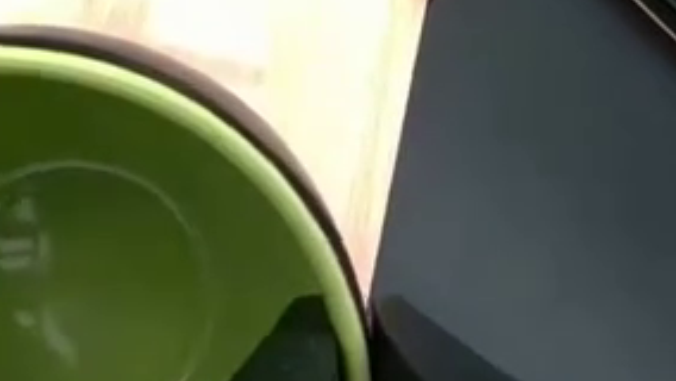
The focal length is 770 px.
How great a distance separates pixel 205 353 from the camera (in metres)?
0.147

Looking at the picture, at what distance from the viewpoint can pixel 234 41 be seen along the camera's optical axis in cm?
20.0

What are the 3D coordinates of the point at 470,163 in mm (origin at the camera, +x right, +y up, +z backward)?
(42, 9, -258)

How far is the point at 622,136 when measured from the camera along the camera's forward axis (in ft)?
0.876

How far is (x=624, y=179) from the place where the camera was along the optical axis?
0.870 feet

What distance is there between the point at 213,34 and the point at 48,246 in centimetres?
7.9

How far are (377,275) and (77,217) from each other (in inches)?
4.85

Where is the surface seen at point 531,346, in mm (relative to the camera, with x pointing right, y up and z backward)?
(61, -50, -253)

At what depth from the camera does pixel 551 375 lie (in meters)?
0.253

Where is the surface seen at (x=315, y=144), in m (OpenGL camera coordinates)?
(-0.006, 0.012, -0.200)

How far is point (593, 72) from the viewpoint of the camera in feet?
0.880

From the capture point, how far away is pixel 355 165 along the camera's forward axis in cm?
20.1

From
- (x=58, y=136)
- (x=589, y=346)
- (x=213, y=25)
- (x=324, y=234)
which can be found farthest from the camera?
(x=589, y=346)

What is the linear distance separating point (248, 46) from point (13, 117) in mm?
86

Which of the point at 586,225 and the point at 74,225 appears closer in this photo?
the point at 74,225

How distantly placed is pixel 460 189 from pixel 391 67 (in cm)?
6.5

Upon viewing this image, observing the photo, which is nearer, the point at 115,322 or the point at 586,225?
the point at 115,322

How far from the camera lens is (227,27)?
7.88 inches

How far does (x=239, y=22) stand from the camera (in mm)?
201

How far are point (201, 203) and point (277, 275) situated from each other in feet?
0.073

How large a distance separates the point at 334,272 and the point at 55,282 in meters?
0.076

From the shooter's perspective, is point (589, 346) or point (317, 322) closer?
point (317, 322)

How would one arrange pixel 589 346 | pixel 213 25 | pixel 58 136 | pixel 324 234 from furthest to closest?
1. pixel 589 346
2. pixel 213 25
3. pixel 58 136
4. pixel 324 234
